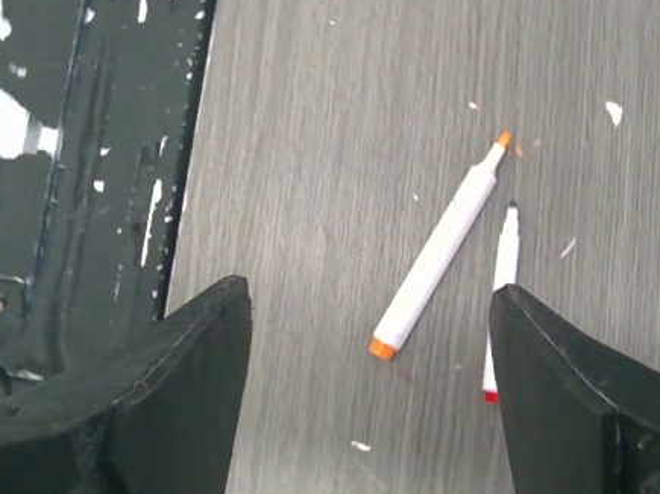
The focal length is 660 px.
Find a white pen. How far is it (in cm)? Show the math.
Position in the image: (448, 234)
Edge pixels: (377, 357), (508, 132)
Size in the image = √((508 − 377)² + (357 − 132)²) = 260 px
Physical size ≈ 11.4 cm
Depth = focal length × physical size / size in the image = 660 × 11.4 / 260 = 28.9 cm
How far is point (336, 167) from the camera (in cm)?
30.1
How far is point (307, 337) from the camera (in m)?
0.291
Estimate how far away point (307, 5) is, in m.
0.314
